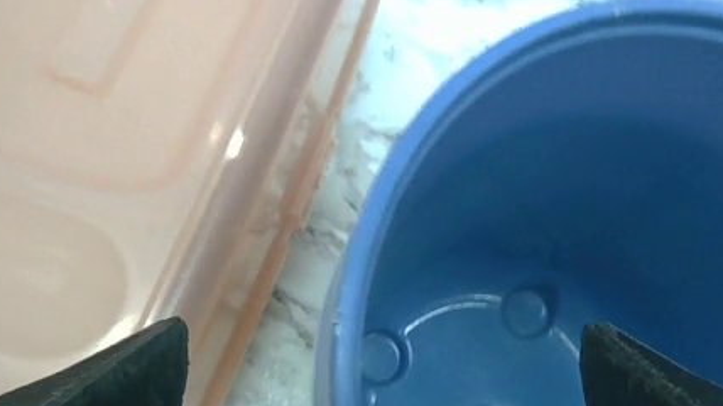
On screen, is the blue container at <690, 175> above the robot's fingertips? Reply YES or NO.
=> YES.
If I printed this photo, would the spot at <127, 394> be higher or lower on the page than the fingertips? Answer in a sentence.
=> In the photo, the spot at <127, 394> appears lower than the fingertips.
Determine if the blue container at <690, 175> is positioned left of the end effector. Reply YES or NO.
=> NO
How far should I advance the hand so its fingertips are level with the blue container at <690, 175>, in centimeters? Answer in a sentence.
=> Projected onto the approach axis, the distance from the fingertips to the blue container at <690, 175> comes to 14.1 cm.
